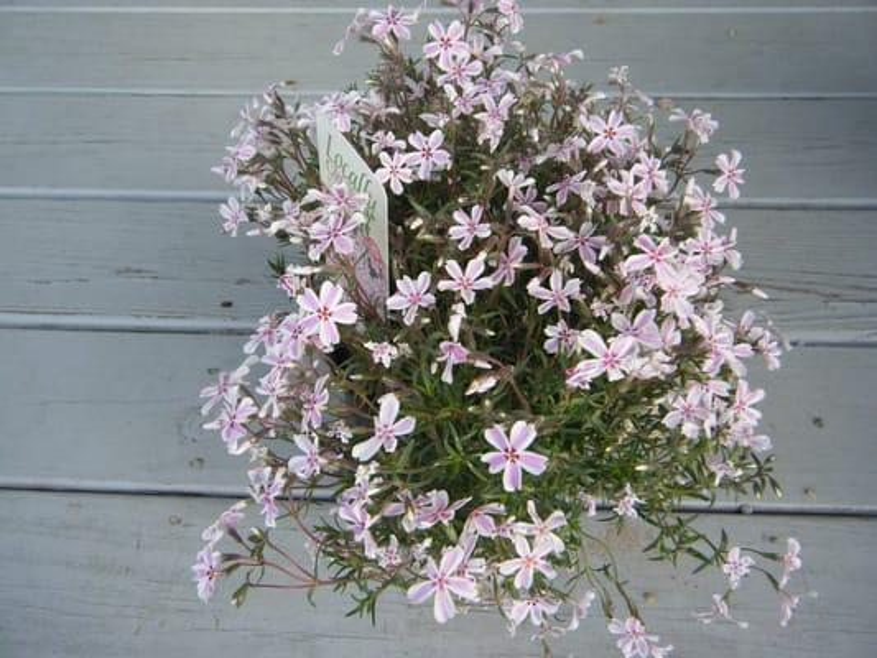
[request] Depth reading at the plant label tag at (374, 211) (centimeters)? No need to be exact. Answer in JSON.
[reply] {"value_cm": 43}
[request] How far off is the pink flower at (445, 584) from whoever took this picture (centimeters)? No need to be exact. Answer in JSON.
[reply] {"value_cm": 40}
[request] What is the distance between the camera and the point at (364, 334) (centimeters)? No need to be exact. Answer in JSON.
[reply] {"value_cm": 44}
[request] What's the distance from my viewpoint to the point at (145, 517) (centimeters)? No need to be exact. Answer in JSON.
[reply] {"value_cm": 53}
